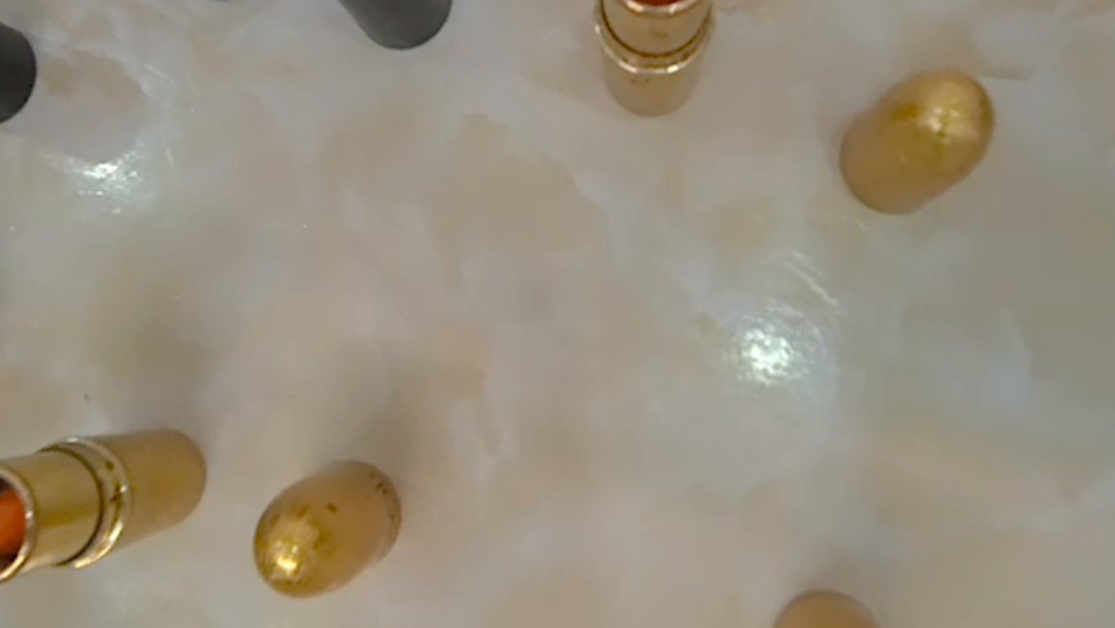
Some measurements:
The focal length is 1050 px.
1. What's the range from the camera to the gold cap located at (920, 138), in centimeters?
16.4 cm
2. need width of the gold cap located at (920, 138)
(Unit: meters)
0.017 m
